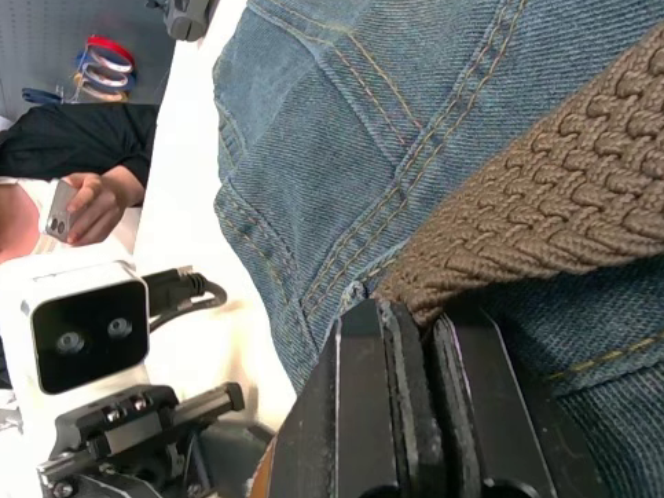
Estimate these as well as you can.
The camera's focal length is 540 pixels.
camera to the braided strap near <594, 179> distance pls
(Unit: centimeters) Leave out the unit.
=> 7.0
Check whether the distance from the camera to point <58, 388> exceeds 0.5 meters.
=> Nope
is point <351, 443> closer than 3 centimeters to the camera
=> Nope
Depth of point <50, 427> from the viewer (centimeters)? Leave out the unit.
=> 20.1
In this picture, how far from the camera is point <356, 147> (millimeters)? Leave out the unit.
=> 146
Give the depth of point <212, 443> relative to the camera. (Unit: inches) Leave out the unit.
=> 8.7
